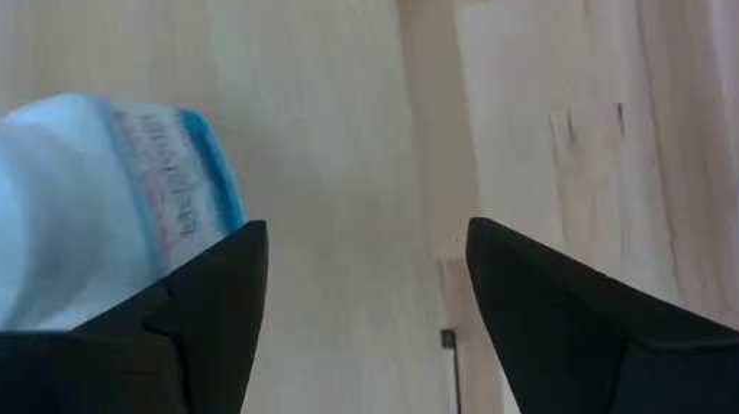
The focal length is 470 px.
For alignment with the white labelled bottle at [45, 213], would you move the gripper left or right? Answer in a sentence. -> Relative to my fingers, the white labelled bottle at [45, 213] is on my left.
